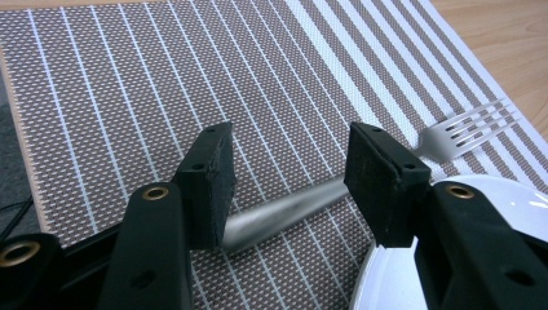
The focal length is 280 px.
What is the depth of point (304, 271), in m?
0.120
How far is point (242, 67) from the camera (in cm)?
15.6
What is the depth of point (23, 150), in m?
0.109
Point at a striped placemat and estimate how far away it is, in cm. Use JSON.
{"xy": [129, 74], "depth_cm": 13.5}
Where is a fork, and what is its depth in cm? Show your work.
Location: (447, 138)
Edges: (457, 115), (471, 148)
Apparent span = √((471 − 457)² + (148 − 115)²) = 36 px
Physical span ≈ 2.4 cm
Depth = focal length × physical span / apparent span = 280 × 2.4 / 36 = 18.7 cm
